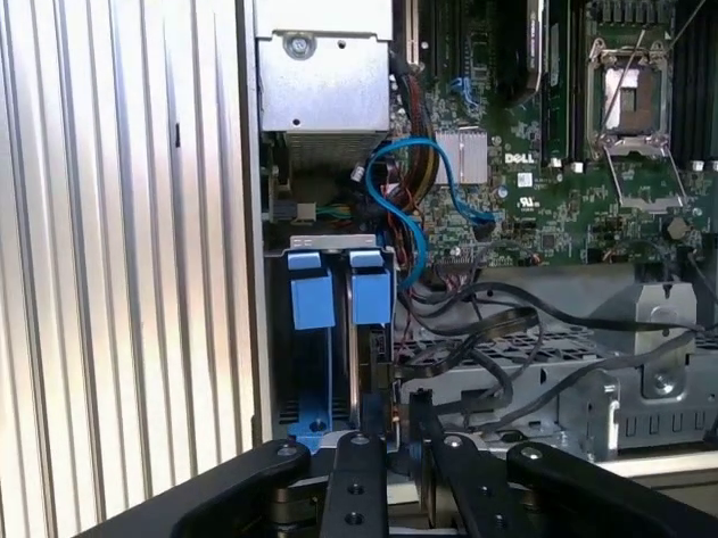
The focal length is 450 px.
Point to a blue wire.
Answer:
(413, 226)

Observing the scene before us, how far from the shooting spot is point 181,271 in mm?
369

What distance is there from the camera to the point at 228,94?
36.5 centimetres

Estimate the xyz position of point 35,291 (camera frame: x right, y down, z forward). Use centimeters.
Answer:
(-25.5, 1.8, 35.1)

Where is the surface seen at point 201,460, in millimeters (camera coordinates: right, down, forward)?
(-134, 163, 380)

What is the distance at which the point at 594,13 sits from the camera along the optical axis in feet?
1.241

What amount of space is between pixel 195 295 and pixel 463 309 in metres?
0.229

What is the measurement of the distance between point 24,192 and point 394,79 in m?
0.294

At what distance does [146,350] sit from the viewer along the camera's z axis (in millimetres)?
368

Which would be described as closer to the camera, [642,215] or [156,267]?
[156,267]

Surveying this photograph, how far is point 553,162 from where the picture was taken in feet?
1.201

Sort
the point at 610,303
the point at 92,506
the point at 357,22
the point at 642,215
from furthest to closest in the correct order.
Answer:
1. the point at 642,215
2. the point at 92,506
3. the point at 610,303
4. the point at 357,22

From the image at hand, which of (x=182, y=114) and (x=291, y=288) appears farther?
(x=182, y=114)

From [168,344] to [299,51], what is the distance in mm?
262

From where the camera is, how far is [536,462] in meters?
0.111

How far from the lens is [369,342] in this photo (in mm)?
242

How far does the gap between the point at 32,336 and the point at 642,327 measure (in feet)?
1.514

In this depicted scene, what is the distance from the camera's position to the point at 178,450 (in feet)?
1.234
